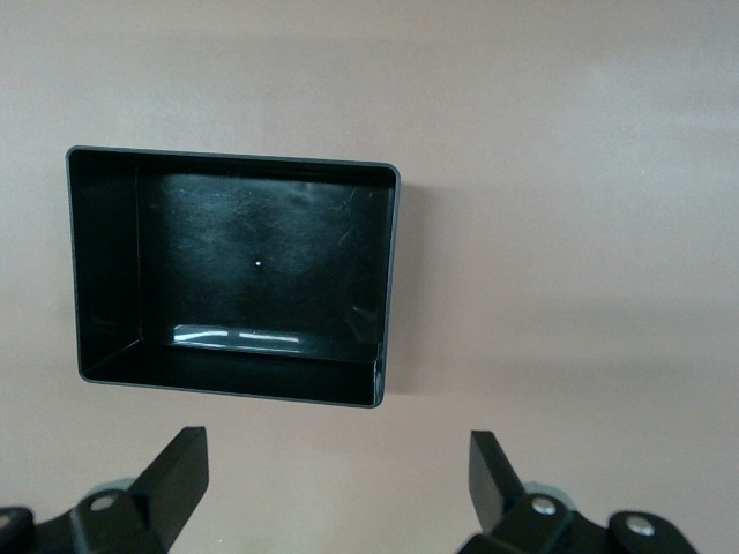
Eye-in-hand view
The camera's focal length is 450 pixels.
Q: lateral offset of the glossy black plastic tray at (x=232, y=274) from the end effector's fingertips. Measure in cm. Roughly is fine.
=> About 15 cm left.
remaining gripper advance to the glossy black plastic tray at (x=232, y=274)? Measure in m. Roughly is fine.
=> 0.37 m along the approach axis.
